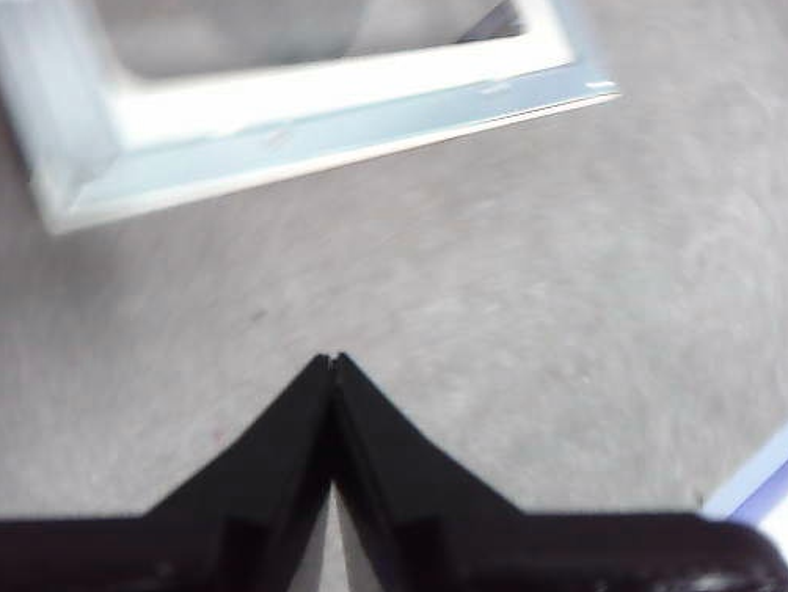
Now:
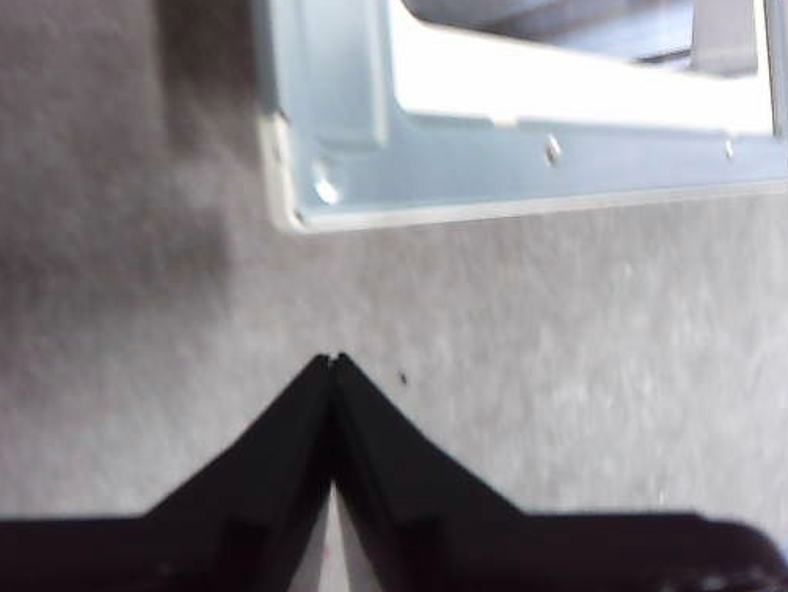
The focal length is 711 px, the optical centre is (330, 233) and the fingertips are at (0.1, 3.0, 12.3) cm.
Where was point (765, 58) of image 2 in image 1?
[540, 10]
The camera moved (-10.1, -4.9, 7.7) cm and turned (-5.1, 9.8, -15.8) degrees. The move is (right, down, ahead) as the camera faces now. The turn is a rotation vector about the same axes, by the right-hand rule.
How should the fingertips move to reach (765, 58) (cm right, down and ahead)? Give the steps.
In image 1: (540, 10)
Lens distortion: small
With the camera's turn undone = (540, 10) rotated by (5.1, -9.8, 15.8) degrees = (478, -1)
Parallax in x = 478 - 765 = -287 px
Pixels from centre = 478 - 330 = 148 px
Depth = (focal length * move right - pixels from centre * move ahead) / parallax = (711 * (-10.1) - 148 * 7.7) / (-287) = (-7181.1 - 1139.6) / (-287) = -8320.7 / (-287) = 29.0 cm
Right of the camera = (x - centre x) * depth / focal length = (765 - 330) * 29.0 / 711 = 17.7 cm
Down from the camera = (y - centre y) * depth / focal length = (58 - 233) * 29.0 / 711 = -7.1 cm
Offset = (right, down, depth) - fingertips = (17.7, -7.1, 29.0) - (0.1, 3.0, 12.3) = (17.6, -10.1, 16.7) cm
Between the fingers? no
